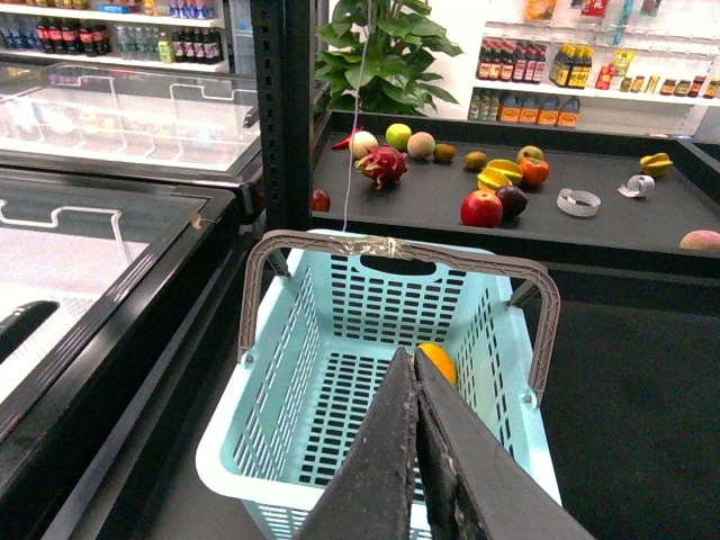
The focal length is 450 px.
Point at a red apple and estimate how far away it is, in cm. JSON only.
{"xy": [480, 210], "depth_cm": 105.9}
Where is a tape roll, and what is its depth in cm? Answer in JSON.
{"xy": [576, 203], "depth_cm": 120.1}
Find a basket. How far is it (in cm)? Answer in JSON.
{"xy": [335, 315], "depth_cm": 71.7}
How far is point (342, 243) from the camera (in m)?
0.412
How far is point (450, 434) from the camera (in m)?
0.072
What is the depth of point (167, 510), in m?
0.500
